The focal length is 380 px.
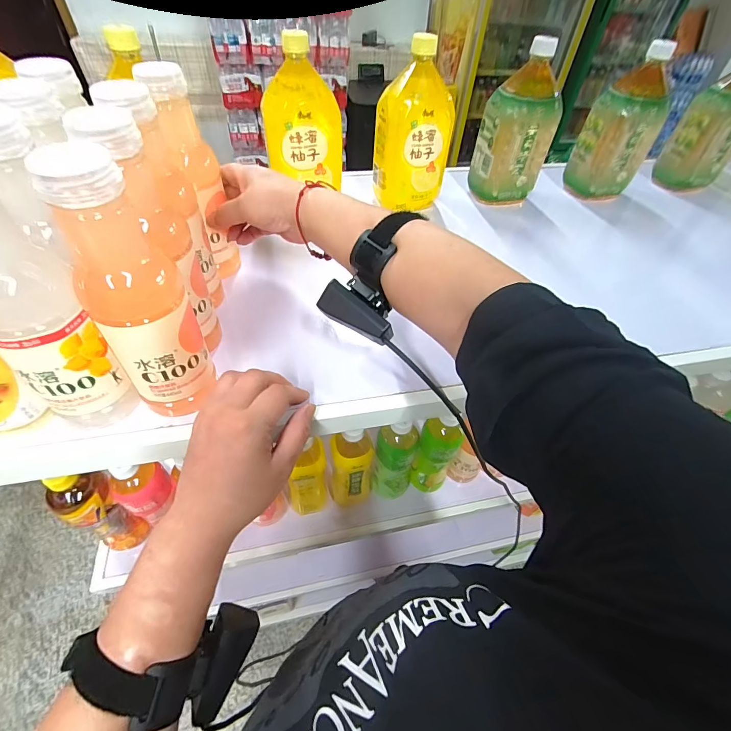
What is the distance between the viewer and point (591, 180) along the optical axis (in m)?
0.628

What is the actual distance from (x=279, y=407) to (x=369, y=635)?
0.542 feet

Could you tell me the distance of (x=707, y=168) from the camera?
0.676 m

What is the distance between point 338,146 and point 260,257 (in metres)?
0.186

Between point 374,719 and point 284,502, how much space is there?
451mm

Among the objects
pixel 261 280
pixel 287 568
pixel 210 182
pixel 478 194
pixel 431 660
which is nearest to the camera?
pixel 431 660

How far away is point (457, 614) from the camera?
227 millimetres

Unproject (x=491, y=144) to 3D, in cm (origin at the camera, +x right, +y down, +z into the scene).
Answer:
(18.6, -32.5, 55.4)

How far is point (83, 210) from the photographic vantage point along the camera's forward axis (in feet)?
0.685

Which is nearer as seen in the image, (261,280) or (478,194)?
(261,280)

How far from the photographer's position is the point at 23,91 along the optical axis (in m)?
0.267

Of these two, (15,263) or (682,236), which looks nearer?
(15,263)

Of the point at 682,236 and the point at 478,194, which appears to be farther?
the point at 682,236

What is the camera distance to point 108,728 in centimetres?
21.5

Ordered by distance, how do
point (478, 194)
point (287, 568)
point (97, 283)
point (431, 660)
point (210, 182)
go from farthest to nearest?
point (287, 568) > point (478, 194) > point (210, 182) > point (97, 283) > point (431, 660)

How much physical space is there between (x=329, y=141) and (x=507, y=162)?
10.58 inches

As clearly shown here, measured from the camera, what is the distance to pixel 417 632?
0.729ft

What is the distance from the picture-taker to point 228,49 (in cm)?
217.5

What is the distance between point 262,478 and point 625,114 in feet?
2.304

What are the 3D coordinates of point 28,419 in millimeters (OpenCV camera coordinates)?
(-265, 42, 296)

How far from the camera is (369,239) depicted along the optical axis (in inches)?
12.11

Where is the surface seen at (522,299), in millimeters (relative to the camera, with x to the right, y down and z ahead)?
(99, -42, 238)

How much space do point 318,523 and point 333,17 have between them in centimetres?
273.8
